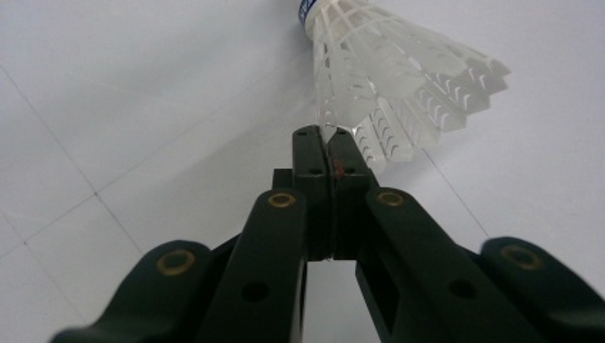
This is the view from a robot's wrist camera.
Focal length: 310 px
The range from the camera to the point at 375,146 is 15.7 cm.
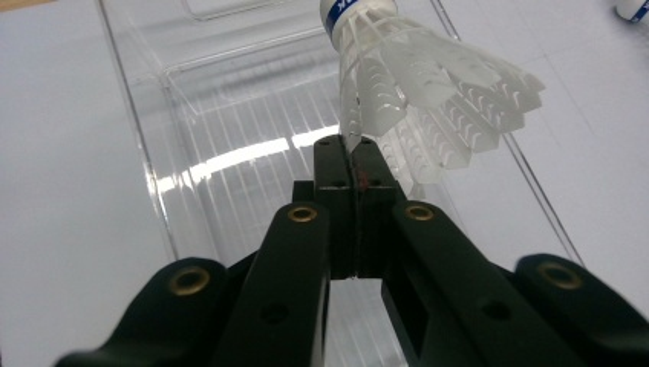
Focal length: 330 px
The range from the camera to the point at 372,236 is 8.8 cm.
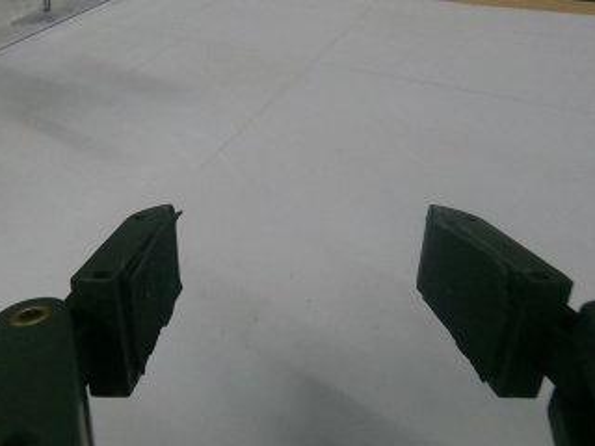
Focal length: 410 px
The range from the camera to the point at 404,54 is 35.6 cm.
